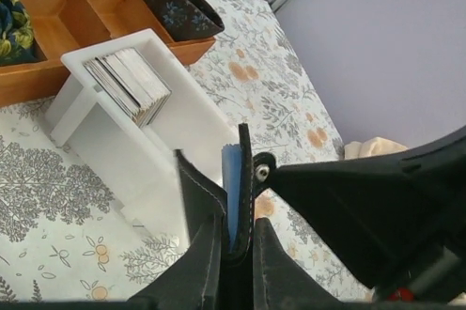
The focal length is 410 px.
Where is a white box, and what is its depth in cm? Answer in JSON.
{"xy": [123, 150], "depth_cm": 33.1}
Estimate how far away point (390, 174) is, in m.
0.188
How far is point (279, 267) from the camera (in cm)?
9.5
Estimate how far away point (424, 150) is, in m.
0.197
